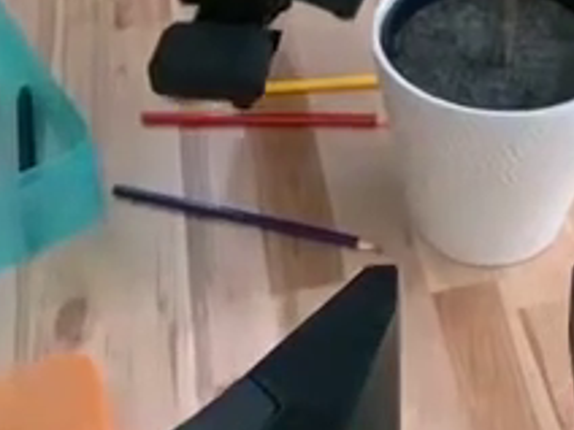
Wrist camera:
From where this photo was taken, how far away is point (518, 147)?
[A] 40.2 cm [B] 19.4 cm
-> A
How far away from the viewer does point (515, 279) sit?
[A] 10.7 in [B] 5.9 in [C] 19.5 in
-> C
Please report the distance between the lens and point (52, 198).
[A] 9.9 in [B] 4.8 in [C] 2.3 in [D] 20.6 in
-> D
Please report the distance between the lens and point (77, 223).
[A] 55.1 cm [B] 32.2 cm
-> A
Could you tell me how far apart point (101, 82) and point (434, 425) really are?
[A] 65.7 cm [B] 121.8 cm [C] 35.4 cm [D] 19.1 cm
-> C
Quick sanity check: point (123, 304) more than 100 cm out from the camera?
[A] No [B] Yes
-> A
